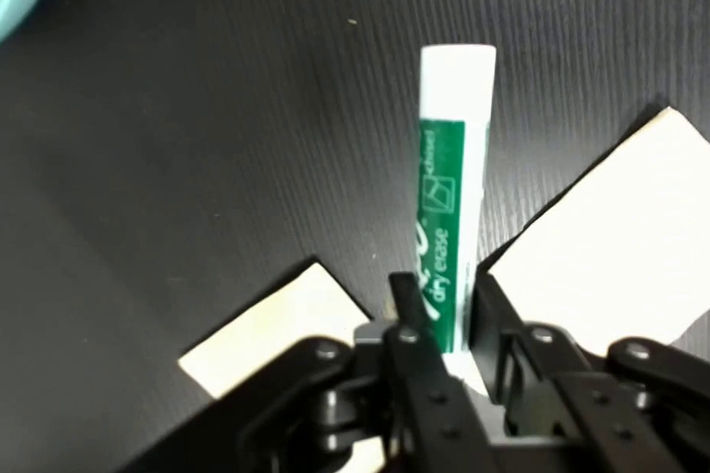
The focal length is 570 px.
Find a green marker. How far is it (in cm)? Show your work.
Pixel: (451, 199)
Opposite edges: (418, 195), (482, 200)
Apparent size = sqrt((482 - 418)**2 + (200 - 195)**2) = 64 px
Physical size ~ 1.6 cm
Depth = focal length * physical size / apparent size = 570 * 1.6 / 64 = 14.2 cm
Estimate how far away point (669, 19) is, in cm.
23.9
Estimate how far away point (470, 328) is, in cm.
15.9
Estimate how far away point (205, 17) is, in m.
0.245
